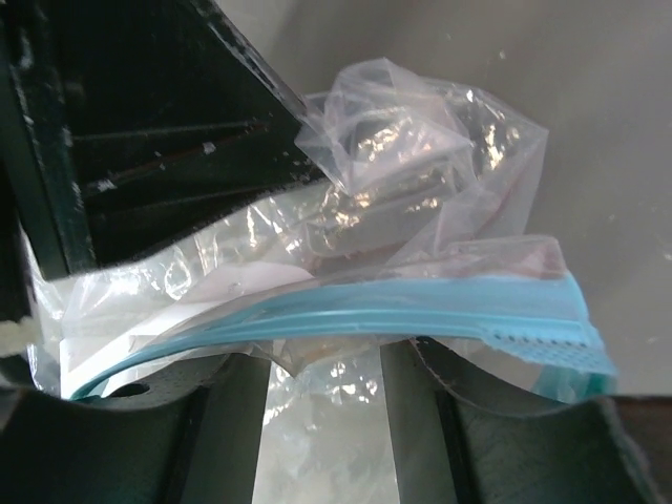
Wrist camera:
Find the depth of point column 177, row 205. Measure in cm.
About 10.3 cm
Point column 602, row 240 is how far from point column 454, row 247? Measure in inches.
About 1.7 in
